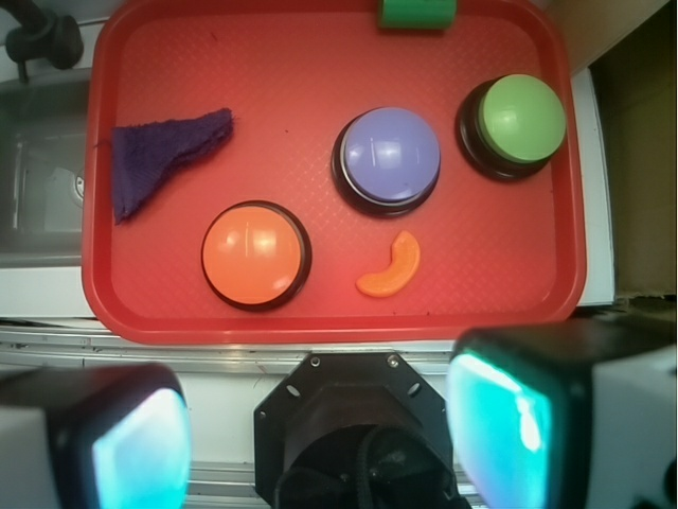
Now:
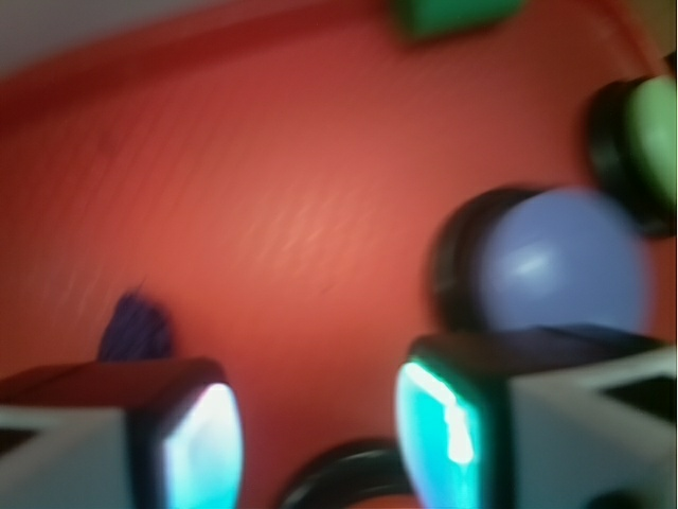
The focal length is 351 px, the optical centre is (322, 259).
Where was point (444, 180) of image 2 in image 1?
[360, 104]
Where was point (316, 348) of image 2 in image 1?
[265, 160]
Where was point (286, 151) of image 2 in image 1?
[284, 67]
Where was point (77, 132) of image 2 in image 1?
[191, 32]
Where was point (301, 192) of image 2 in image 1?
[284, 88]
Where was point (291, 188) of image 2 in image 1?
[281, 85]
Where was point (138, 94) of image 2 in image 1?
[224, 23]
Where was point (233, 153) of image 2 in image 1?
[259, 61]
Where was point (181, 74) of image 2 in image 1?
[247, 19]
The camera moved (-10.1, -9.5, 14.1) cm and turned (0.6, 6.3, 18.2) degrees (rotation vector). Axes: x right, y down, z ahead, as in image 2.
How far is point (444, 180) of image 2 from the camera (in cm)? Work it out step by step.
In image 1: (360, 104)
Lens distortion: small
With the camera's turn undone = (360, 104) rotated by (-0.6, -6.3, -18.2) degrees = (272, 110)
Disparity in x = 272 - 444 = -172 px
Pixels from centre = 272 - 322 = -50 px
Depth = (focal length * move right - pixels from centre * move ahead) / disparity = (351 * (-10.1) - (-50) * 14.1) / (-172) = (-3545.1 - (-705)) / (-172) = -2840.1 / (-172) = 16.5 cm
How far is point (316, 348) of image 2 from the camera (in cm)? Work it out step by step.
In image 1: (265, 160)
Lens distortion: small
With the camera's turn undone = (265, 160) rotated by (-0.6, -6.3, -18.2) degrees = (197, 191)
Disparity in y = 191 - 348 = -157 px
Pixels from centre = 191 - 259 = -68 px
Depth = (focal length * move down - pixels from centre * move ahead) / disparity = (351 * (-9.5) - (-68) * 14.1) / (-157) = (-3334.5 - (-958.8)) / (-157) = -2375.7 / (-157) = 15.1 cm
